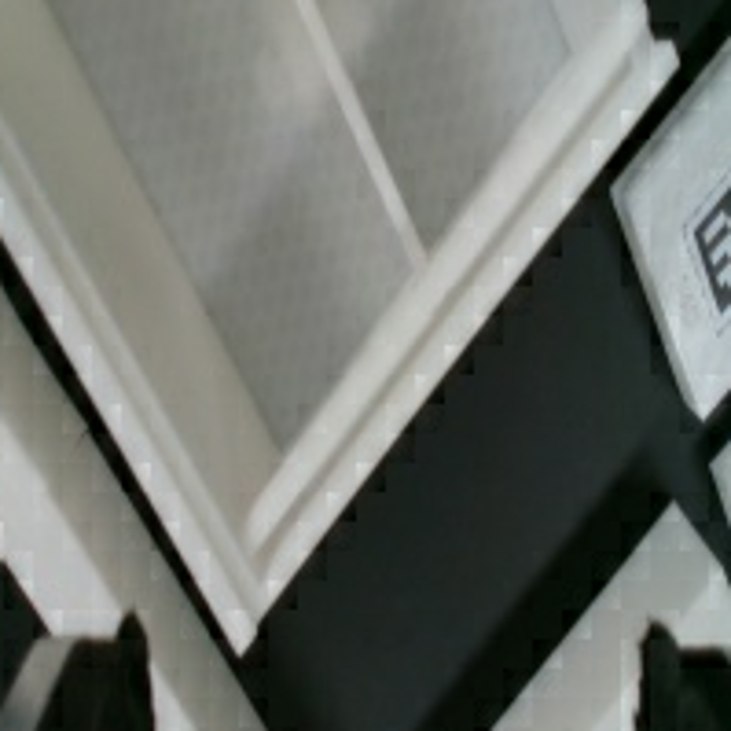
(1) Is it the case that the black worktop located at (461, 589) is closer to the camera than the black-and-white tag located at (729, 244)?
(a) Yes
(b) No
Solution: b
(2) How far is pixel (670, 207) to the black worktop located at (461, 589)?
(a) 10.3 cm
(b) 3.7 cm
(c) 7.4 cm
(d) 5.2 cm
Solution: a
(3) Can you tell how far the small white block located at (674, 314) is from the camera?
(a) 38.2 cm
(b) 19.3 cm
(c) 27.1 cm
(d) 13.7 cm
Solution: b
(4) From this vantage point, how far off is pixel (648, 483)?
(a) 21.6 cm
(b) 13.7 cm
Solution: a
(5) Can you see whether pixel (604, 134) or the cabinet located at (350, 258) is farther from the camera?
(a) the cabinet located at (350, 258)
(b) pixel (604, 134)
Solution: a
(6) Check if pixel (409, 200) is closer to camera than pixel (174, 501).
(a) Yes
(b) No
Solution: b
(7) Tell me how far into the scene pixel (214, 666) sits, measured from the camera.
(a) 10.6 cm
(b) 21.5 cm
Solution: b
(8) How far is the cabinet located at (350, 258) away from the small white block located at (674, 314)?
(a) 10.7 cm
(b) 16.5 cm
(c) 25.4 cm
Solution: a
